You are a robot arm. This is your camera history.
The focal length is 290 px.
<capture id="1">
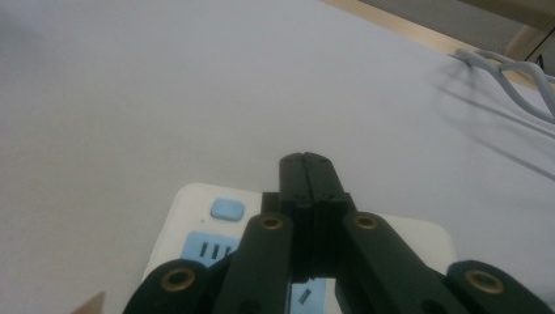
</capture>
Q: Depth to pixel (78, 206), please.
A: 7.3in
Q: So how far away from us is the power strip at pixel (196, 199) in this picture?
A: 6.5in
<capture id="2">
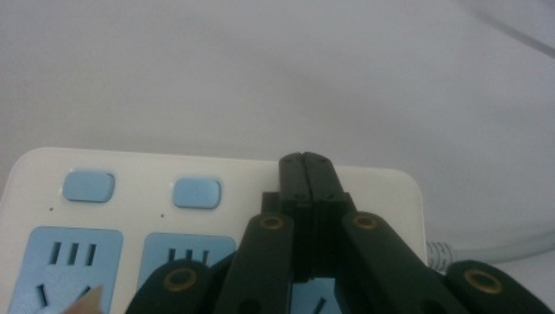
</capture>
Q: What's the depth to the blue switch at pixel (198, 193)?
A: 4.4in
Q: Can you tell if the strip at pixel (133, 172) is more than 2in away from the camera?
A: Yes
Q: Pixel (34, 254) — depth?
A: 4.0in
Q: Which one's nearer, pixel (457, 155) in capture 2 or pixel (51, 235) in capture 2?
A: Pixel (51, 235) in capture 2
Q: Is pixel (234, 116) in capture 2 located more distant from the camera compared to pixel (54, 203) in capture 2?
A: Yes
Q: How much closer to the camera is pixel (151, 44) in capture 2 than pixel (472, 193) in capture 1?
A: 2.6in
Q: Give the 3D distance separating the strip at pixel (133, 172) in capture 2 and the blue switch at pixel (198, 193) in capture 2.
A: 1.1in
